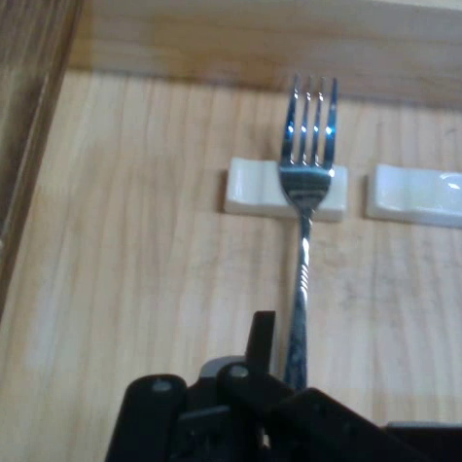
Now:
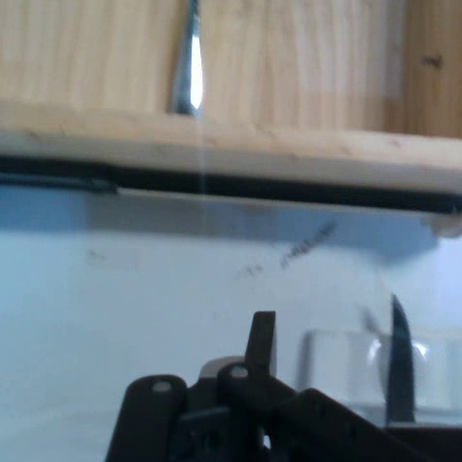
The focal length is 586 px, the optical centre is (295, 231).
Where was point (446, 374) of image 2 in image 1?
out of view
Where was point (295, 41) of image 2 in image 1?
[404, 333]
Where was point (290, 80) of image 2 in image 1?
[403, 381]
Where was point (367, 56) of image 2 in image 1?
out of view
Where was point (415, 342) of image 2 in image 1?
out of view
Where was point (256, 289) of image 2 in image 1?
out of view
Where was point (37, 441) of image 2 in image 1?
out of view
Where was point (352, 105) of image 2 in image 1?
out of view
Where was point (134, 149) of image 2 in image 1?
out of view
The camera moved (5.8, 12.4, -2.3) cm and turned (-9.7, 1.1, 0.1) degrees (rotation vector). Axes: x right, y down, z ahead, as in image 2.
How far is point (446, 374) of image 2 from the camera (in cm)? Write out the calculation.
In image 1: out of view, so can't triangulate
Depth: about 34.1 cm
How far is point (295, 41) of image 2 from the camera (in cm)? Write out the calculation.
In image 1: (404, 333)
Lens distortion: small
Corrected for the turn = (404, 333) rotated by (9.7, -1.1, -0.1) degrees = (391, 232)
Disparity in y = 232 - 41 = 191 px
Pixels from centre = 232 - 231 = 1 px
Depth = (focal length * move down - pixels from centre * move ahead) / disparity = (586 * 12.4 - 1 * (-2.3)) / 191 = (7266.4 - (-2.3)) / 191 = 7268.7 / 191 = 38.1 cm
